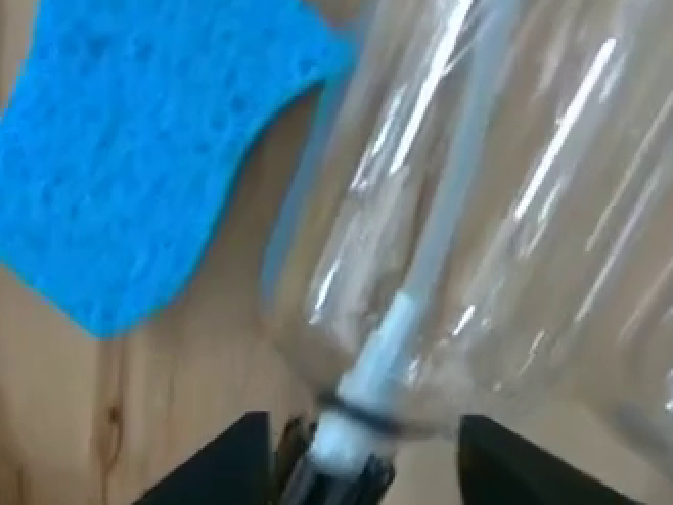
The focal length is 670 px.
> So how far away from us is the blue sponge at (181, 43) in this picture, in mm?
159 millimetres.
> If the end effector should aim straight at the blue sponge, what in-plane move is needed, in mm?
Left by 43 millimetres / up by 67 millimetres.
